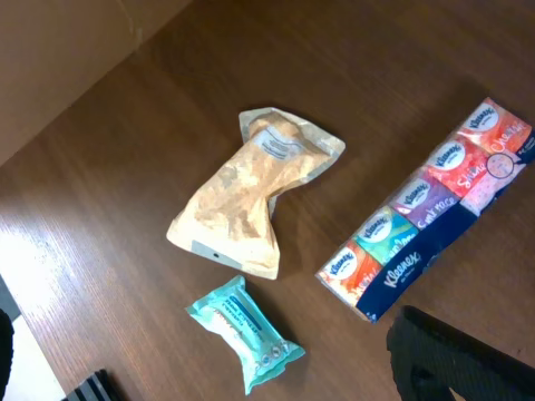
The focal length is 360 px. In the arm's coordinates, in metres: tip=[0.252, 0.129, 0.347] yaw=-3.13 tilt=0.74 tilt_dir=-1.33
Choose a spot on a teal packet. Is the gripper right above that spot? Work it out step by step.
Teal packet: pixel (225, 311)
Going straight down, the gripper lands at: (273, 305)
Error right in the image ≈ -0.052 m
Error up in the image ≈ -0.005 m
Image right, in the arm's axes = (cos(yaw), sin(yaw)) = (cos(-3.13), sin(-3.13)) = (-1.000, -0.012)
Image up, in the arm's axes = (-sin(yaw), cos(yaw)) = (0.012, -1.000)
Move = error right · image right + error up · image up = -0.052 · (-1.000, -0.012) + (-0.005) · (0.012, -1.000) = (0.052, 0.006) m
Target = tip + move = (0.252, 0.129) + (0.052, 0.006) = (0.304, 0.135) m
Length of the move = √(0.052² + 0.006²) = 0.052 m
Lined up (within 0.02 m)? 0.052 ≥ 0.02, so no
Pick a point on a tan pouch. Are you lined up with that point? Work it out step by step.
Tan pouch: pixel (220, 228)
Going straight down, the gripper lands at: (273, 305)
Error right in the image ≈ -0.061 m
Error up in the image ≈ 0.091 m
Image right, in the arm's axes = (cos(yaw), sin(yaw)) = (cos(-3.13), sin(-3.13)) = (-1.000, -0.012)
Image up, in the arm's axes = (-sin(yaw), cos(yaw)) = (0.012, -1.000)
Move = error right · image right + error up · image up = -0.061 · (-1.000, -0.012) + 0.091 · (0.012, -1.000) = (0.062, -0.090) m
Target = tip + move = (0.252, 0.129) + (0.062, -0.090) = (0.314, 0.039) m
Length of the move = √(0.062² + (-0.090)²) = 0.109 m
Lined up (within 0.02 m)? 0.109 ≥ 0.02, so no
